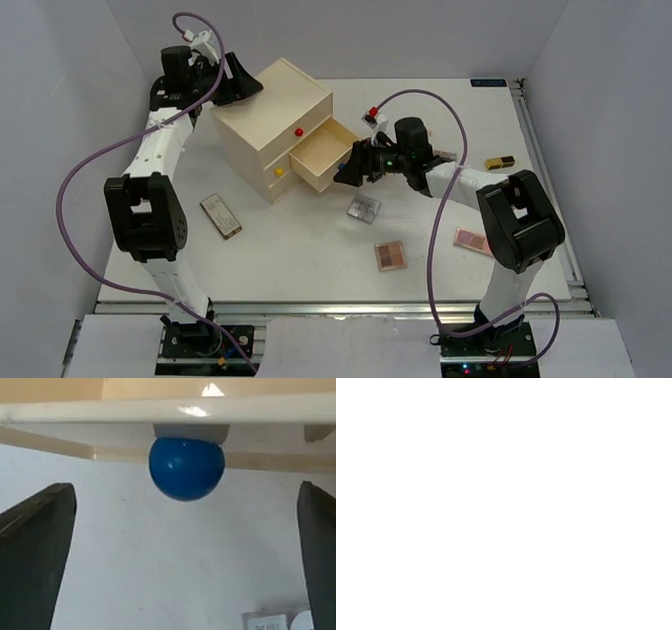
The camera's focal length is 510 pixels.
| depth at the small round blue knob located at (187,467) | 0.122 m |
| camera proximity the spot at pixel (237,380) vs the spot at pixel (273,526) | the spot at pixel (237,380) |
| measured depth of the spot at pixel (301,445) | 0.110 m |
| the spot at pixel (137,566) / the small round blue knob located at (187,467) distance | 0.177 m |
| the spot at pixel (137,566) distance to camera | 0.292 m |
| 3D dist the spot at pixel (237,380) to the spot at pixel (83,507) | 0.186 m |
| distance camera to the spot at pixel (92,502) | 0.320 m |
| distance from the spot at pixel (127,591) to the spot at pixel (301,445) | 0.202 m |
